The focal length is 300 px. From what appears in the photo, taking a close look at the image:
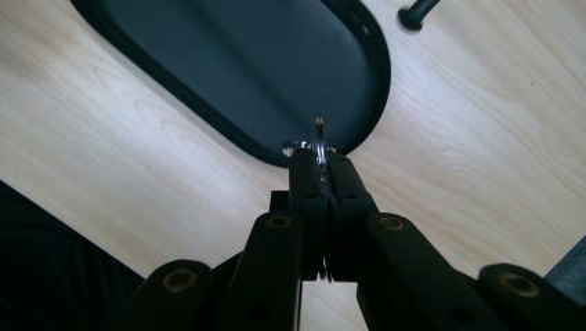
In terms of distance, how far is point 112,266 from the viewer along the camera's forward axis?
36.2cm

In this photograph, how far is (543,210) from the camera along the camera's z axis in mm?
302

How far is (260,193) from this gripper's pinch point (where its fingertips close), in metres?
0.18

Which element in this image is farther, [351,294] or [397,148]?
[351,294]

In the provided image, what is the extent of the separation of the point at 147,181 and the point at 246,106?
0.12m

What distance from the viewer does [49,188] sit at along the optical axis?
0.929 ft

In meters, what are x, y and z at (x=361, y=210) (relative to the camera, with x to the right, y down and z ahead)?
(0.018, 0.012, 0.080)

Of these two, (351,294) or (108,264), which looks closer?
(351,294)

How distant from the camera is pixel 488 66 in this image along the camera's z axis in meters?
0.28

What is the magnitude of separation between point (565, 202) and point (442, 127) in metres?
0.15

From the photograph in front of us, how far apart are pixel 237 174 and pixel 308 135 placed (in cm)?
7.7

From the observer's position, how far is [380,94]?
0.899ft

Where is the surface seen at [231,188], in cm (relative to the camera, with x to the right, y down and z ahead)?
(-5.8, 2.2, 28.8)

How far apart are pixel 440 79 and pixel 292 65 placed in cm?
13.8

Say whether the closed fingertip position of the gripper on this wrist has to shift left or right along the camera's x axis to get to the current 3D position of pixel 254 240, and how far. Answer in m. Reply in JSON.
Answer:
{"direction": "left", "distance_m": 0.017}

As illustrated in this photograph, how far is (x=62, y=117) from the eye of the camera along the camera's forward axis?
0.27 meters

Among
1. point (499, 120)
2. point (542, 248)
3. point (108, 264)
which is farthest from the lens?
point (108, 264)

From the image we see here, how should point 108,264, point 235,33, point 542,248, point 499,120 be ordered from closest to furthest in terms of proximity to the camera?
point 235,33
point 499,120
point 542,248
point 108,264

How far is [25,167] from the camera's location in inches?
11.00

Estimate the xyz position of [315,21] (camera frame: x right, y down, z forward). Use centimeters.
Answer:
(2.1, -12.7, 26.4)

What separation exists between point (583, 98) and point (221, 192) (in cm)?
35.7

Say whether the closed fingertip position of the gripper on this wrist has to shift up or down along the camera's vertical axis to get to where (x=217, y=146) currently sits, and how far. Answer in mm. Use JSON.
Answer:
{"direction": "up", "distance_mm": 24}

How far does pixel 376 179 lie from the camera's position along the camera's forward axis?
0.957 feet

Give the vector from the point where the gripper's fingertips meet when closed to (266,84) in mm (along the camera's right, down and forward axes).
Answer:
(-33, -80, 160)

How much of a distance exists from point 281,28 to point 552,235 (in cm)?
34.1

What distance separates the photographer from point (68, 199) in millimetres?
285

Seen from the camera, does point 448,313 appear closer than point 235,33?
Yes
